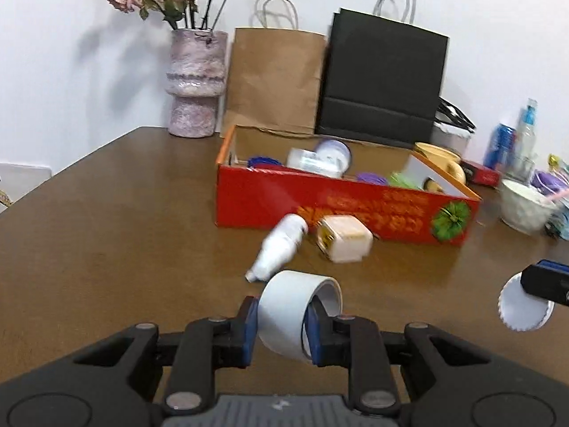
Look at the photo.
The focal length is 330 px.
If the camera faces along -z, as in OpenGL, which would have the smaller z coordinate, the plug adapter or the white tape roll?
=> the plug adapter
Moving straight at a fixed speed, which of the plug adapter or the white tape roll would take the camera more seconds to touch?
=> the plug adapter
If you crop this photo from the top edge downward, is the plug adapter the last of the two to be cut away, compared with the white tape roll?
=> no
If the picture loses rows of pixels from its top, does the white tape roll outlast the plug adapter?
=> yes
